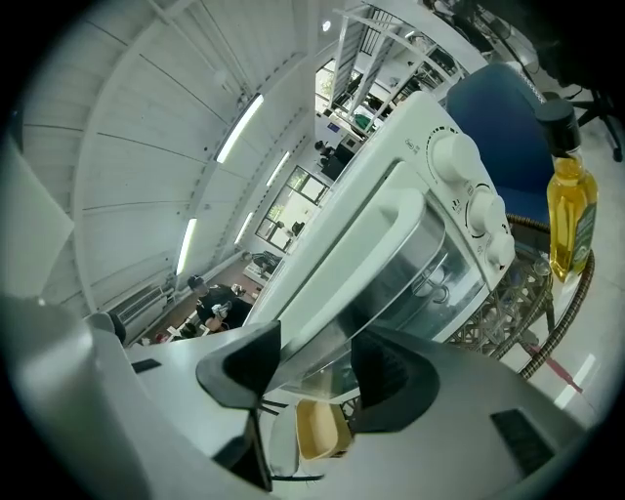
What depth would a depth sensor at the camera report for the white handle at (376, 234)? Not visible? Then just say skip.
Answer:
In camera coordinates, the white handle at (376, 234) has a depth of 0.09 m.
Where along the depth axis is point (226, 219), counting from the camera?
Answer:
Measured from the camera, point (226, 219) is 3.84 m away.
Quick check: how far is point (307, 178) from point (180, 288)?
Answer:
distance from point (307, 178) to point (180, 288) is roughly 4.75 m
